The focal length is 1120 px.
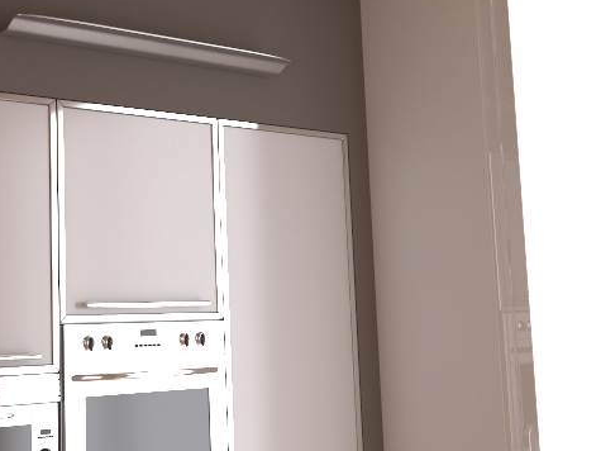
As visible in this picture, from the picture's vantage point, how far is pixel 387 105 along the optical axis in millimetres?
3974

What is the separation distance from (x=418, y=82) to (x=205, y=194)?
0.89 meters

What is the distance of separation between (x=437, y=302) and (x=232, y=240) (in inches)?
29.1

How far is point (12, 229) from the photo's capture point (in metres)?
3.00

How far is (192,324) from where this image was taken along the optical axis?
3.40 metres

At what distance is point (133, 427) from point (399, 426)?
1.07 meters

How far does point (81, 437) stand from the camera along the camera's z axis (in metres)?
3.08

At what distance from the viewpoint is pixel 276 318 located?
3657 mm

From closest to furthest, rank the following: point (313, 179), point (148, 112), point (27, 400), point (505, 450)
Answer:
1. point (27, 400)
2. point (148, 112)
3. point (505, 450)
4. point (313, 179)

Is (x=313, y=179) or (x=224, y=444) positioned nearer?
(x=224, y=444)

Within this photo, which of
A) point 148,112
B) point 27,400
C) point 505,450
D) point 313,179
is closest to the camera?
point 27,400

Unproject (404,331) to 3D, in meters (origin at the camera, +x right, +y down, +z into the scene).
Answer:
(0.35, 0.36, 3.89)

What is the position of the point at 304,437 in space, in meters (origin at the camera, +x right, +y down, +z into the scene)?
(0.01, 0.69, 3.69)

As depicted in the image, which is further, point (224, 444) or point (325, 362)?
point (325, 362)

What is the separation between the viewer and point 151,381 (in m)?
3.27

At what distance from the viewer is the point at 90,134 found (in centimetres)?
320

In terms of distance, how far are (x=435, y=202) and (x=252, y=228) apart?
64cm

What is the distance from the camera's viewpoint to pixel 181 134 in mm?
3446

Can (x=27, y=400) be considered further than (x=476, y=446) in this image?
No

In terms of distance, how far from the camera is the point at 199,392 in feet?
11.1

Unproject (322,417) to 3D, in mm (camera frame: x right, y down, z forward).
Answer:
(68, 630, 3759)

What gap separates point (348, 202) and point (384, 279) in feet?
0.97

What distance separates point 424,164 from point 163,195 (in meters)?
0.96
